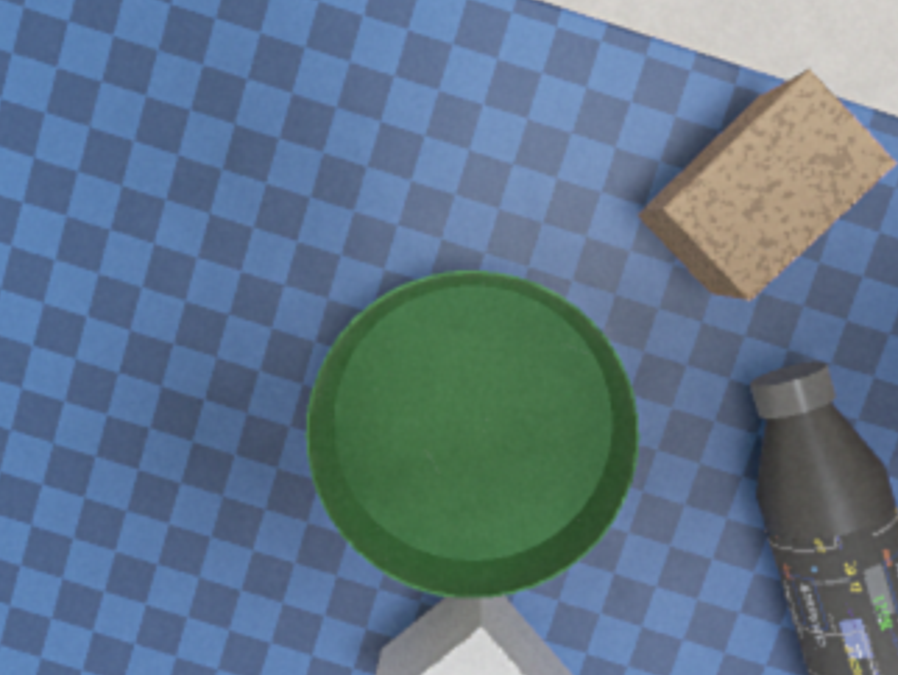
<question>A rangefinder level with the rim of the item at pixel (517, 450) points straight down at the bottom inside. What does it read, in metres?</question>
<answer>0.028</answer>
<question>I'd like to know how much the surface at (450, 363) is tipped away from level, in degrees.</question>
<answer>0</answer>
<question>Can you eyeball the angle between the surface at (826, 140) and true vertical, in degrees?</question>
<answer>90</answer>
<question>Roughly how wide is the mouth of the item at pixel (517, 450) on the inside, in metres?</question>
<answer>0.127</answer>
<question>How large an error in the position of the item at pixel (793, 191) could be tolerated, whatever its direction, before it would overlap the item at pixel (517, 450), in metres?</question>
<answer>0.044</answer>
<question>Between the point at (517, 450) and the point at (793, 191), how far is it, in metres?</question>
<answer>0.149</answer>
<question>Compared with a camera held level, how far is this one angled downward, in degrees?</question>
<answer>85</answer>
